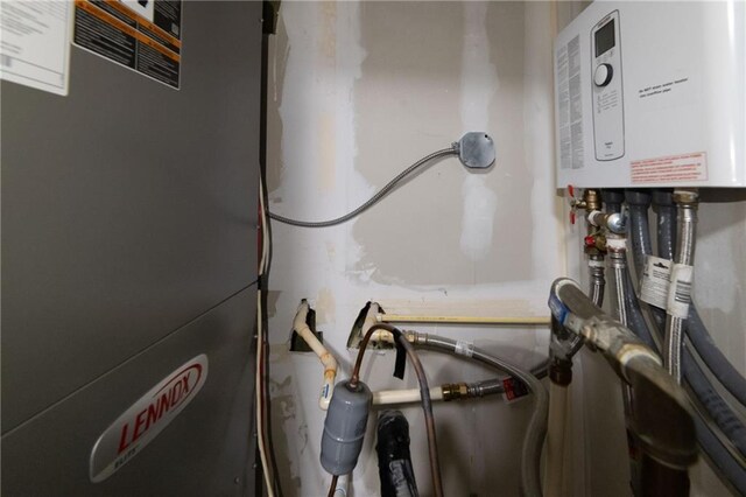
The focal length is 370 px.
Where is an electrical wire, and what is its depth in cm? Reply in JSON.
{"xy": [372, 200], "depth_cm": 90.4}
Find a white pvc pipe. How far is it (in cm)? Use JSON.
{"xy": [319, 352], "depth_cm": 80.5}
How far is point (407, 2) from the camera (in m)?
0.92
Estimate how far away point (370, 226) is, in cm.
91.6
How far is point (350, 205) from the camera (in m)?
0.92
